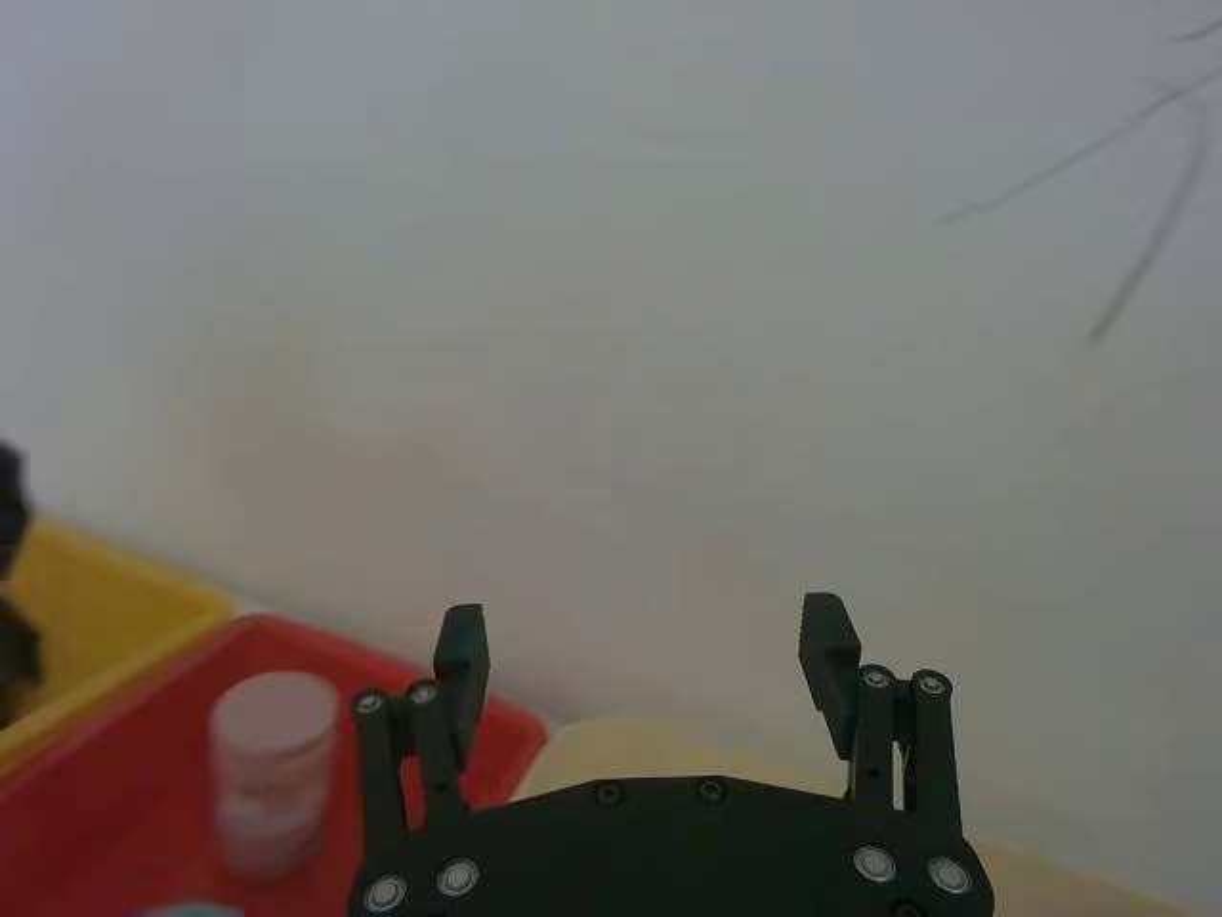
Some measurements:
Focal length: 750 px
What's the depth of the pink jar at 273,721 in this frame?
31.5 cm

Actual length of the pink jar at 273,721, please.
9.1 cm

